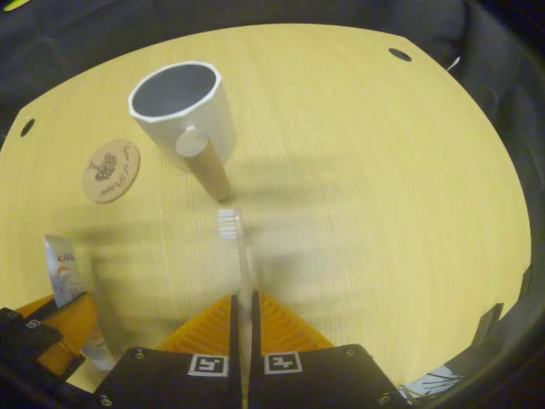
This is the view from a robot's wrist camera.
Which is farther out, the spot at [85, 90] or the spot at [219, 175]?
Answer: the spot at [85, 90]
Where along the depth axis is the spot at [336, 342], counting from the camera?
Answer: 18.2 cm
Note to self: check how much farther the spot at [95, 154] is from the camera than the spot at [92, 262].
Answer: 4.5 cm
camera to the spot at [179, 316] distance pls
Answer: 18.8 cm
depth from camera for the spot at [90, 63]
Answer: 36.7 cm
